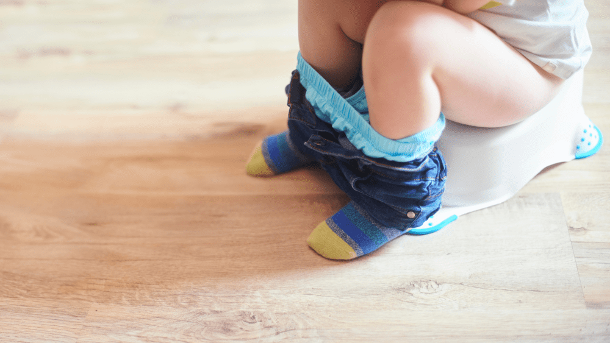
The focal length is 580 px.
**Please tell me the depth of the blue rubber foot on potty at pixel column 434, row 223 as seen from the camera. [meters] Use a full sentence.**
The z-distance from the camera to the blue rubber foot on potty at pixel column 434, row 223 is 0.753 m.

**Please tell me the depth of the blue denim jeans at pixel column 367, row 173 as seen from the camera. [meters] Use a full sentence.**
The z-distance from the camera to the blue denim jeans at pixel column 367, row 173 is 0.707 m.

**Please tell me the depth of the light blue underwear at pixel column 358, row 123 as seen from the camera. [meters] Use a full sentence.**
The z-distance from the camera to the light blue underwear at pixel column 358, row 123 is 0.665 m.

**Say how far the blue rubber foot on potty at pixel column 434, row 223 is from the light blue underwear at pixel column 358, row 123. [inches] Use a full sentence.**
The light blue underwear at pixel column 358, row 123 lies at a distance from the blue rubber foot on potty at pixel column 434, row 223 of about 7.3 in.

